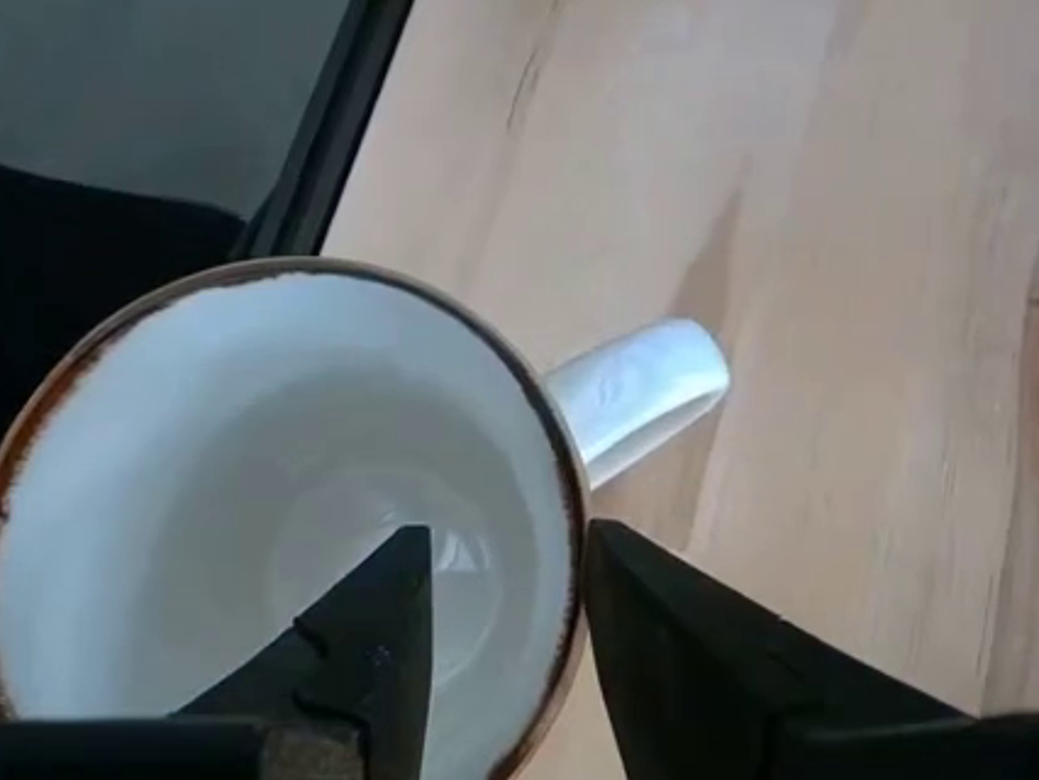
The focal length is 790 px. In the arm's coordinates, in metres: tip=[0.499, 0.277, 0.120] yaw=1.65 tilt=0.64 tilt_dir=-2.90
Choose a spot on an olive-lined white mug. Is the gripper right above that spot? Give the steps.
Olive-lined white mug: at (296, 408)
Spot straight below the gripper: (533, 604)
Error right in the image: about -0.039 m
Error up in the image: about 0.028 m
Image right, in the arm's axes = (cos(yaw), sin(yaw)) = (cos(1.65), sin(1.65)) = (-0.079, 0.997)
Image up, in the arm's axes = (-sin(yaw), cos(yaw)) = (-0.997, -0.079)
Move = error right * image right + error up * image up = -0.039 * (-0.079, 0.997) + 0.028 * (-0.997, -0.079) = (-0.025, -0.041) m
Target = tip + move = (0.499, 0.277) + (-0.025, -0.041) = (0.474, 0.236) m
Length of the move = sqrt((-0.025)^2 + (-0.041)^2) = 0.048 m
Lined up (within 0.02 m)? 0.048 >= 0.02, so no
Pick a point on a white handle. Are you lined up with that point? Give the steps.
White handle: at (647, 381)
Spot straight below the gripper: (533, 604)
Error right in the image: about 0.021 m
Error up in the image: about 0.032 m
Image right, in the arm's axes = (cos(yaw), sin(yaw)) = (cos(1.65), sin(1.65)) = (-0.079, 0.997)
Image up, in the arm's axes = (-sin(yaw), cos(yaw)) = (-0.997, -0.079)
Move = error right * image right + error up * image up = 0.021 * (-0.079, 0.997) + 0.032 * (-0.997, -0.079) = (-0.034, 0.018) m
Target = tip + move = (0.499, 0.277) + (-0.034, 0.018) = (0.465, 0.295) m
Length of the move = sqrt((-0.034)^2 + 0.018^2) = 0.038 m
Lined up (within 0.02 m)? 0.038 >= 0.02, so no
